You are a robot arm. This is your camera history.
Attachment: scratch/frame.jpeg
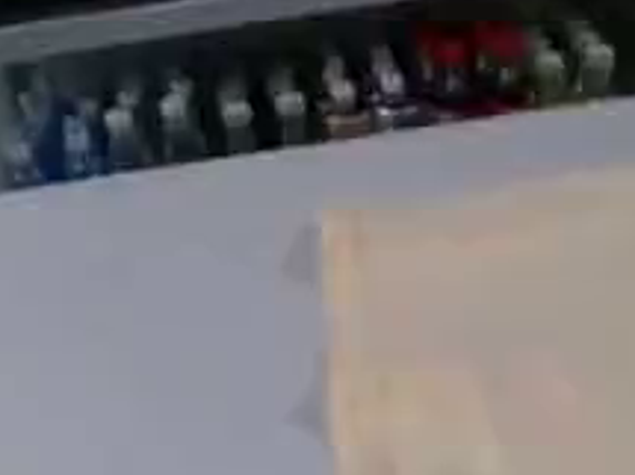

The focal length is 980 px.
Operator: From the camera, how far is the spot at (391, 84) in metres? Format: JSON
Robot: {"result_m": 1.32}
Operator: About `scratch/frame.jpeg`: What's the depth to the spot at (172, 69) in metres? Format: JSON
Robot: {"result_m": 1.46}
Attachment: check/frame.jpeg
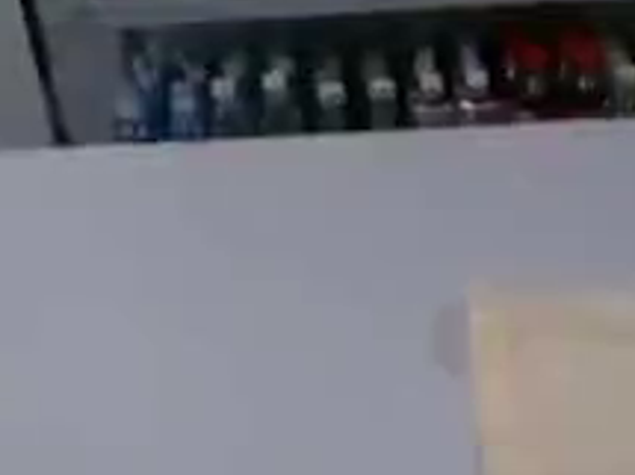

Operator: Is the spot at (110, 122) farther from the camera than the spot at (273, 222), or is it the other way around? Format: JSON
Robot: {"result": "spot at (110, 122)"}
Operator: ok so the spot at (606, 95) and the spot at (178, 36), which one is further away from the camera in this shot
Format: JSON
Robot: {"result": "spot at (178, 36)"}
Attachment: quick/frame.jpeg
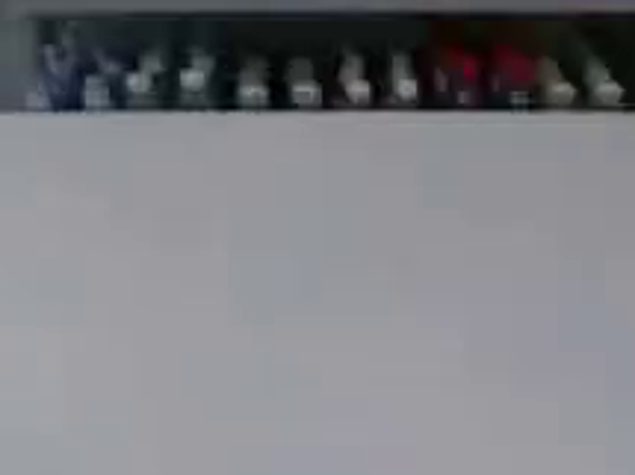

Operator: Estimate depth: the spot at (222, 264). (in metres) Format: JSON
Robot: {"result_m": 0.45}
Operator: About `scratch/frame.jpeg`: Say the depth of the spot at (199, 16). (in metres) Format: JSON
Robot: {"result_m": 1.24}
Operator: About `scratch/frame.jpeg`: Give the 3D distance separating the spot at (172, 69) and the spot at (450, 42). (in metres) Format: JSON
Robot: {"result_m": 0.41}
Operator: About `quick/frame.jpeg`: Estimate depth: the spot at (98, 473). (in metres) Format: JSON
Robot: {"result_m": 0.33}
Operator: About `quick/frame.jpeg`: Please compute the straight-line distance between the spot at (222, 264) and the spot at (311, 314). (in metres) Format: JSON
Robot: {"result_m": 0.06}
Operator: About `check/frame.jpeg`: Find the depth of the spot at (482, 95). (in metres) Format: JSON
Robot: {"result_m": 1.40}
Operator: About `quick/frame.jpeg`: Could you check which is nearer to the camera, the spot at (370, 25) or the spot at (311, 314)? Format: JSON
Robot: {"result": "spot at (311, 314)"}
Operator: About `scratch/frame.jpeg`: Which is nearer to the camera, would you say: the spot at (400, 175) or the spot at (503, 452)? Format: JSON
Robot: {"result": "spot at (503, 452)"}
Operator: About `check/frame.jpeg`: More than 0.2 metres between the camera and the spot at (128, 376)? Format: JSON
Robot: {"result": true}
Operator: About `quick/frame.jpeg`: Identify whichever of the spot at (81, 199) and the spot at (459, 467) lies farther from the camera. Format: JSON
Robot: {"result": "spot at (81, 199)"}
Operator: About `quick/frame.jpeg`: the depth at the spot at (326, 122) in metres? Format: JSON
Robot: {"result_m": 0.61}
